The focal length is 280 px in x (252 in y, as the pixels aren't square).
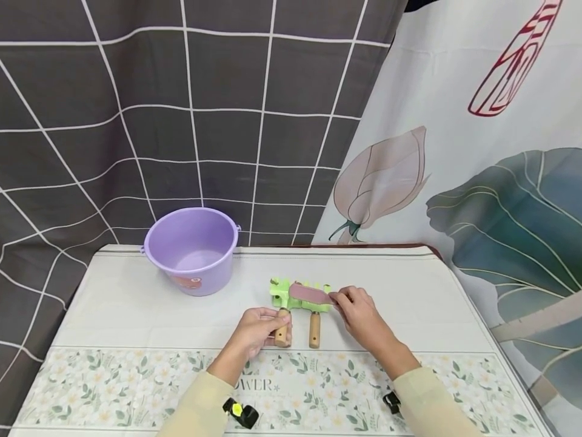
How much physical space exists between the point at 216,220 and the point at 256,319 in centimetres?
25.7

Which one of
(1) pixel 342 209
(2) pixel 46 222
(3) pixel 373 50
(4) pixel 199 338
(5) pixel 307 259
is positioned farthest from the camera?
(5) pixel 307 259

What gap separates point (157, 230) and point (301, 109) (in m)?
0.419

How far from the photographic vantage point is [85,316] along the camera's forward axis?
60.8 cm

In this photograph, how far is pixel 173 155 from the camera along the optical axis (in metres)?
0.554

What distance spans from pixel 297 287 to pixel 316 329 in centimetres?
12.8

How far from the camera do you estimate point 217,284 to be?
0.682m

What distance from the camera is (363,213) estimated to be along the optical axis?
0.764 metres

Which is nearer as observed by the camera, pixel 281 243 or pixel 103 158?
pixel 103 158

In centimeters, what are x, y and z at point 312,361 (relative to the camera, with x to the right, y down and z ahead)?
(4.4, 34.1, 62.2)

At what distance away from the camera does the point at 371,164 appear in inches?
25.74

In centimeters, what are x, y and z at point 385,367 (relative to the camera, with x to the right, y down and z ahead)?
(15.9, 28.0, 50.7)

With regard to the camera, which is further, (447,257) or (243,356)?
(447,257)

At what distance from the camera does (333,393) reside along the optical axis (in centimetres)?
58.4

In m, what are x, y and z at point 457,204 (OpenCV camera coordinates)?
(0.414, -0.040, 0.772)

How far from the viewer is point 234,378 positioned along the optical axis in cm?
46.3

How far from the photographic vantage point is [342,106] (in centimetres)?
51.9

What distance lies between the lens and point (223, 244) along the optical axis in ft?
2.085

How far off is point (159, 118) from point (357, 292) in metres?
0.526

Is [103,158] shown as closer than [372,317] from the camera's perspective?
Yes

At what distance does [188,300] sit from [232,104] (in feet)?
1.680

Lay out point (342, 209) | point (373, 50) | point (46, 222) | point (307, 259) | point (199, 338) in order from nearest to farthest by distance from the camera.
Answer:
1. point (373, 50)
2. point (46, 222)
3. point (199, 338)
4. point (342, 209)
5. point (307, 259)

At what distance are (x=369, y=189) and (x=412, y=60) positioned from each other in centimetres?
29.6
